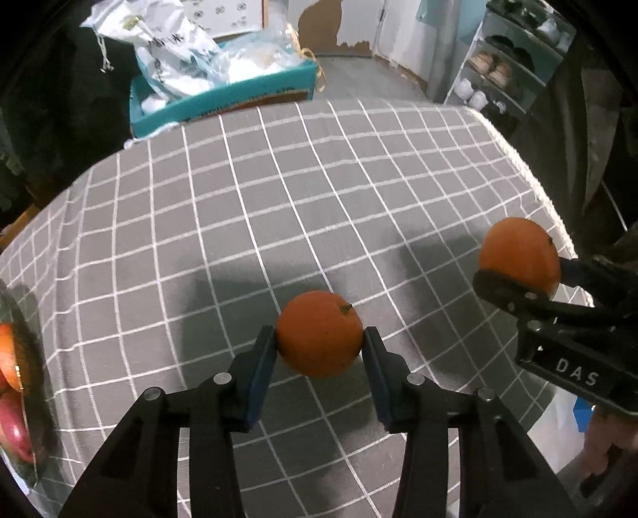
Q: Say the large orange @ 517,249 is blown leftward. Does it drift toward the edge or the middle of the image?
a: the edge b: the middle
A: b: the middle
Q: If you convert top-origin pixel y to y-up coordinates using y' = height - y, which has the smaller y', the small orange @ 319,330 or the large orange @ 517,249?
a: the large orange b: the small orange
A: b: the small orange
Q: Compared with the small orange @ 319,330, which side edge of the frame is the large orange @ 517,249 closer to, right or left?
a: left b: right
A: b: right
